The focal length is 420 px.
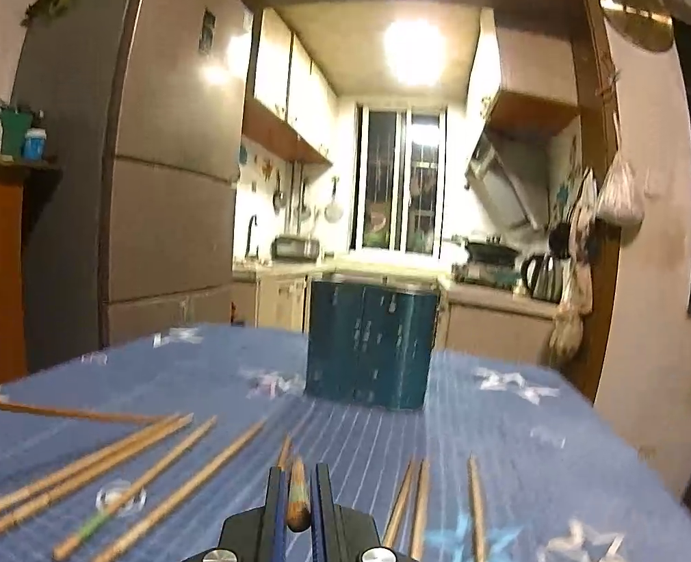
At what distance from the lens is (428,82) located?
3.076 m

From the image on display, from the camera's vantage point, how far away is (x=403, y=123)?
11.844 ft

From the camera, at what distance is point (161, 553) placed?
0.600ft

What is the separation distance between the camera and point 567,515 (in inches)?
10.08

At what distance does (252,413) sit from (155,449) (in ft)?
0.416

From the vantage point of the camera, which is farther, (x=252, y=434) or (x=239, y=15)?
(x=239, y=15)

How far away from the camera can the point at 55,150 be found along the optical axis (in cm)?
91.1

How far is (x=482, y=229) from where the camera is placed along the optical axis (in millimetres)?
3353

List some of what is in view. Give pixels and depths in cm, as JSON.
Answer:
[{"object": "tall fridge", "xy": [161, 174], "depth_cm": 99.8}]

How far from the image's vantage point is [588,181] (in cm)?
136.2

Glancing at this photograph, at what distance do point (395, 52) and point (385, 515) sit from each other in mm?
2981

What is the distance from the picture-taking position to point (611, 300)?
1.249 metres

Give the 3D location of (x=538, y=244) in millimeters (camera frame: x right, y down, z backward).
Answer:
(1104, -253, -2251)

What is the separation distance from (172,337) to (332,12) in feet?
7.304

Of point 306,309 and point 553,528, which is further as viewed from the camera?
point 306,309

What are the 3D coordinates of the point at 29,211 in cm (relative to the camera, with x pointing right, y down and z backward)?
(-87.4, -24.9, -94.6)

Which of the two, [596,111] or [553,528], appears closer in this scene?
[553,528]

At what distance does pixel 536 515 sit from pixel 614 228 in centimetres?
132.5
